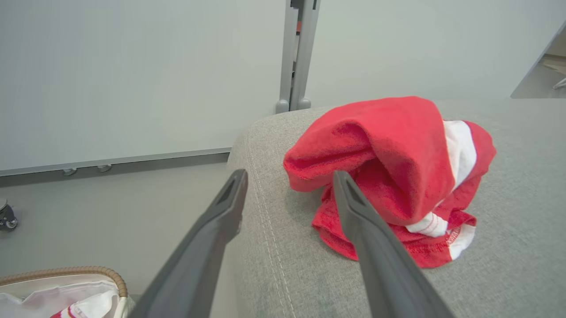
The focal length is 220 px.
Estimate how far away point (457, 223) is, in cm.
18.2
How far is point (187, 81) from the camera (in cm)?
53.5
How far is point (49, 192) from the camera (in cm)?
59.7
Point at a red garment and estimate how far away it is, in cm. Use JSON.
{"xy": [415, 158], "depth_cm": 12.2}
